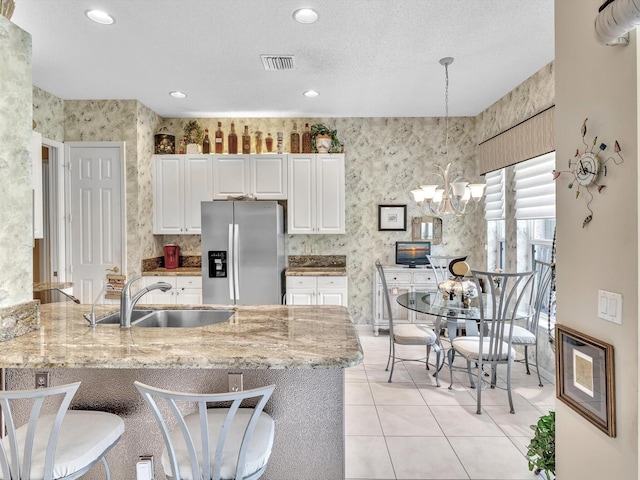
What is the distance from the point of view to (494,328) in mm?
2967

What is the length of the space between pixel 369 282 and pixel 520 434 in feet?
9.10

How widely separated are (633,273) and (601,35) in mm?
755

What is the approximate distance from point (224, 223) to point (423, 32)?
106 inches

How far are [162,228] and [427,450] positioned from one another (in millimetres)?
3855

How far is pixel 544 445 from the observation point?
1.80m

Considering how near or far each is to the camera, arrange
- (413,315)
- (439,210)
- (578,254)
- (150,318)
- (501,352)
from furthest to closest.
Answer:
1. (413,315)
2. (439,210)
3. (501,352)
4. (150,318)
5. (578,254)

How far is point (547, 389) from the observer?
3312 mm

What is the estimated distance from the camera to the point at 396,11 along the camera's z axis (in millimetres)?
2652

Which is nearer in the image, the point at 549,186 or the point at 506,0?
the point at 506,0

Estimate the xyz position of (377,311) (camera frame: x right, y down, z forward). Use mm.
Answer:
(719, 895, 4957)

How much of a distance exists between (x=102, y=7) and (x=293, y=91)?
75.8 inches

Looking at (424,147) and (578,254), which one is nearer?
(578,254)

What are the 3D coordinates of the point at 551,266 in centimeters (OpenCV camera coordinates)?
(168, 19, 287)

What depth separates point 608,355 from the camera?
1.33m

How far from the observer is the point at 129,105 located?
175 inches

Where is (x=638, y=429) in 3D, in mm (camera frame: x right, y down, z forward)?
(981, 584, 1221)

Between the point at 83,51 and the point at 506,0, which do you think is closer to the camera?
the point at 506,0

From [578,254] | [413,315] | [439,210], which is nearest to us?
[578,254]

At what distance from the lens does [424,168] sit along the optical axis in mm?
5191

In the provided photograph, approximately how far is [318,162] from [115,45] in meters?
2.43

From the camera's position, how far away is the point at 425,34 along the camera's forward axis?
296cm

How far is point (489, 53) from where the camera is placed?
3287 millimetres
